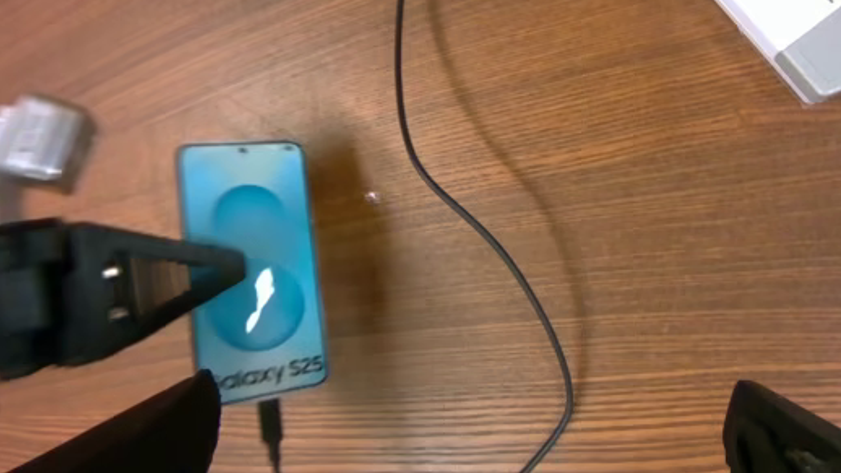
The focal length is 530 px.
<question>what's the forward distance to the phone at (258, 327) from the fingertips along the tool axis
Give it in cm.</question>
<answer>16.8 centimeters</answer>
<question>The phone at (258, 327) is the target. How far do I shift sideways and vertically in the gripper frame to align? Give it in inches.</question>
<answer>Left 4.7 inches and down 4.3 inches</answer>
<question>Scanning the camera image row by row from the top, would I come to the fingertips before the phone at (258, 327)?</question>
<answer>No</answer>
